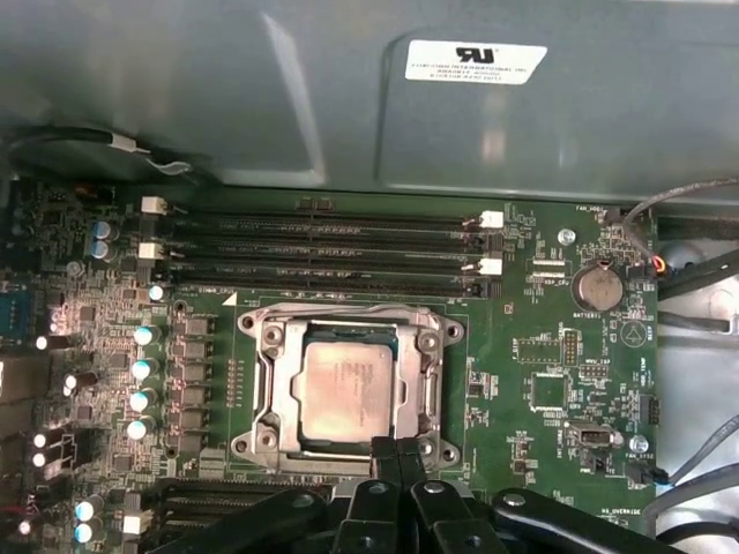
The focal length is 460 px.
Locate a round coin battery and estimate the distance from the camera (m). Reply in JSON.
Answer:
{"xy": [599, 287], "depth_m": 0.207}

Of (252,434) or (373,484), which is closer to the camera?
(373,484)

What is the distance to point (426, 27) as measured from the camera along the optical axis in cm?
9.3

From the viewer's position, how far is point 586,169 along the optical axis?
17.7 centimetres

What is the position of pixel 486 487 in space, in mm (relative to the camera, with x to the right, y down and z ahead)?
(54, 93, 207)

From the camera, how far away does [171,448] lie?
20.7cm

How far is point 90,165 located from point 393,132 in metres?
0.133

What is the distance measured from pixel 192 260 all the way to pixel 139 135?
60mm

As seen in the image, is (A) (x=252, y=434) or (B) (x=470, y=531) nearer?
(B) (x=470, y=531)

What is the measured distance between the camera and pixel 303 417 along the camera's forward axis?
0.200 metres

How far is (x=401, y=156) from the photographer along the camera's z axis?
0.171 metres

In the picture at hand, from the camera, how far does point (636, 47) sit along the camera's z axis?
9.8 cm

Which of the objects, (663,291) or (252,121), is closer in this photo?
(252,121)

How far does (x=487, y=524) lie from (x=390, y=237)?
0.141 m

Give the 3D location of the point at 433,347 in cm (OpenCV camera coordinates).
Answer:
(3.0, 2.9, 20.3)

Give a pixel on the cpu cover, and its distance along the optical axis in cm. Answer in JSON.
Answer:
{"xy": [430, 382], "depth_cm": 20.2}

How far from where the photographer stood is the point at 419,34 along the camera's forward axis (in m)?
0.096

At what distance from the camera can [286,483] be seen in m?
0.205

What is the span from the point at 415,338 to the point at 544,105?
0.111 metres
